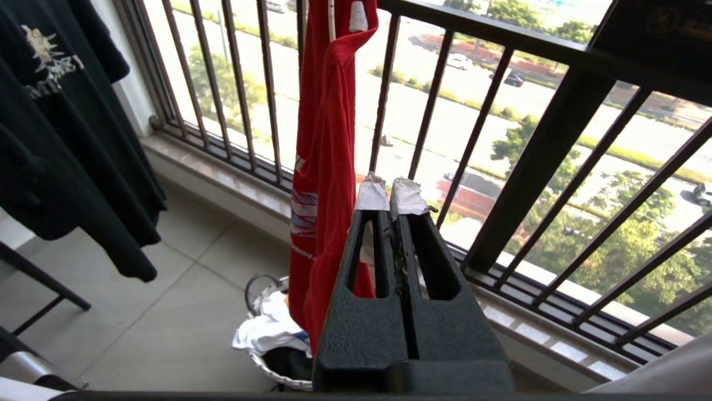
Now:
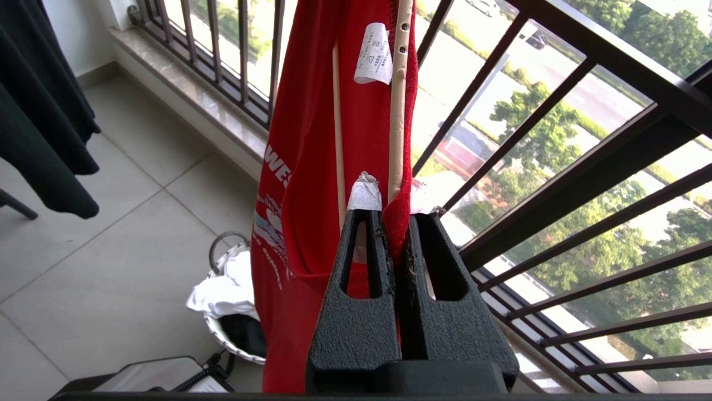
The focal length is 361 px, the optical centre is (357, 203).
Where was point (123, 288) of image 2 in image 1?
[172, 356]
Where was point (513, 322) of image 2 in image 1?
[539, 307]
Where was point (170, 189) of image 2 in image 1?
[202, 260]
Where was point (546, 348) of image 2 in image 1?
[580, 327]
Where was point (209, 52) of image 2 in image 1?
[219, 138]
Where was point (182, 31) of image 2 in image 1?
[196, 127]
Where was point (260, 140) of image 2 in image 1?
[273, 198]
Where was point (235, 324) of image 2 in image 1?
[278, 357]
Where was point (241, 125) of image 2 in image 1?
[254, 189]
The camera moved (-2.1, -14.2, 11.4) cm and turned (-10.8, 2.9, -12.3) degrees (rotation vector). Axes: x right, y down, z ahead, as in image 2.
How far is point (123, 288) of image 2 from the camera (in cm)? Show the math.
Match in image 1: (172, 356)
Lens distortion: small
Without the rotation = (172, 356) rotated by (10.8, -2.9, 12.3) degrees = (137, 242)
Parallax in y = 242 − 288 = -46 px
Pixels from centre = 242 − 203 = 39 px
Depth = (focal length × move down − pixels from centre × move ahead) / parallax = (361 × (-14.2) − 39 × 11.4) / (-46) = (-5126.2 − 444.6) / (-46) = -5570.8 / (-46) = 121.1 cm
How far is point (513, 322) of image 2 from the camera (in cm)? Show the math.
Match in image 1: (539, 307)
Lens distortion: small
Without the rotation = (539, 307) rotated by (10.8, -2.9, 12.3) degrees = (492, 267)
Parallax in y = 267 − 322 = -55 px
Pixels from centre = 267 − 203 = 64 px
Depth = (focal length × move down − pixels from centre × move ahead) / parallax = (361 × (-14.2) − 64 × 11.4) / (-55) = (-5126.2 − 729.6) / (-55) = -5855.8 / (-55) = 106.5 cm
